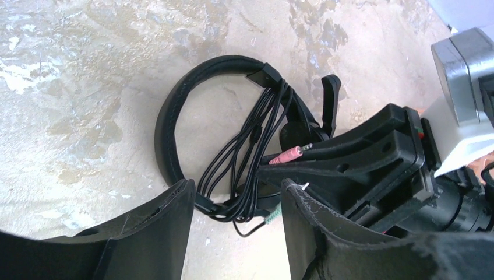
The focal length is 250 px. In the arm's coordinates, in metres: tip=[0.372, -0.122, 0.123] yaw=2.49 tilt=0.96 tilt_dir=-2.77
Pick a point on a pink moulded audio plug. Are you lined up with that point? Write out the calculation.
Pink moulded audio plug: at (292, 154)
Going straight down, the gripper lands at: (182, 166)
Offset right in the picture ~ 0.074 m
Offset up in the picture ~ 0.011 m
Picture right, in the arm's axes = (cos(yaw), sin(yaw)) = (cos(2.49), sin(2.49)) = (-0.795, 0.606)
Picture up, in the arm's axes = (-sin(yaw), cos(yaw)) = (-0.606, -0.795)
Move = offset right * picture right + offset up * picture up = 0.074 * (-0.795, 0.606) + 0.011 * (-0.606, -0.795) = (-0.065, 0.036) m
Goal = tip + move = (0.372, -0.122) + (-0.065, 0.036) = (0.307, -0.086) m
Length of the move = sqrt((-0.065)**2 + 0.036**2) = 0.074 m
Lined up (within 0.02 m)? 0.074 >= 0.02, so no
